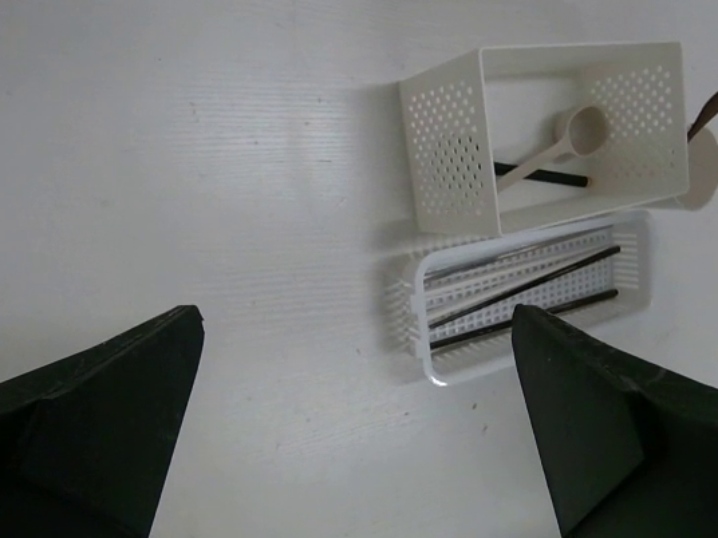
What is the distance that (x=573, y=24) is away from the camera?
1.547ft

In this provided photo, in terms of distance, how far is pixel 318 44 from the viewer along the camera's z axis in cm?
37.2

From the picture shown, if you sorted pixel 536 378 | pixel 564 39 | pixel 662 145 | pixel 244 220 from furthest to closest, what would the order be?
pixel 564 39 → pixel 662 145 → pixel 244 220 → pixel 536 378

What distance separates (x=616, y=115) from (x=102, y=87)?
0.407 m

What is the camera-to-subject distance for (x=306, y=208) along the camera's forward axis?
38.1 centimetres

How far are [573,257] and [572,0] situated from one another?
0.780ft

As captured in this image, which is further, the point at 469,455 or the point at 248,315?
the point at 469,455

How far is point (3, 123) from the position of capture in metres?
0.299

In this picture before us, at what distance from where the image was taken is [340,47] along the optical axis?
0.379m

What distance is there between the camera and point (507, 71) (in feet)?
1.377

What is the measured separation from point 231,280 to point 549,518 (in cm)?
40.9

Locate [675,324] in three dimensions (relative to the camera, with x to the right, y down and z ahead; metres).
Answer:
(0.361, 0.063, 0.584)

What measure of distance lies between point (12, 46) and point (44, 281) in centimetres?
13.6

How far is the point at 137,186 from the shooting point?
0.332 metres

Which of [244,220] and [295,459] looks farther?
[295,459]

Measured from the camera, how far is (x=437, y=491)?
18.18 inches

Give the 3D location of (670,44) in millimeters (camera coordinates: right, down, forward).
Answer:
(242, -174, 393)

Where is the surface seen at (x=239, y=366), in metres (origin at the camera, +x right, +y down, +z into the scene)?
(-0.084, 0.068, 0.373)

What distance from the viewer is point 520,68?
1.359 ft

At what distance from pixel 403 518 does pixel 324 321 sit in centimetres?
19.2

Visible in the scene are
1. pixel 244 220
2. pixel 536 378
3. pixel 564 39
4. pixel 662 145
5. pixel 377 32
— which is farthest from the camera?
pixel 564 39

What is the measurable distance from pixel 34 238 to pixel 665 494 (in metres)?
0.339

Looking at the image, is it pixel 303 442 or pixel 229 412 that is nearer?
pixel 229 412
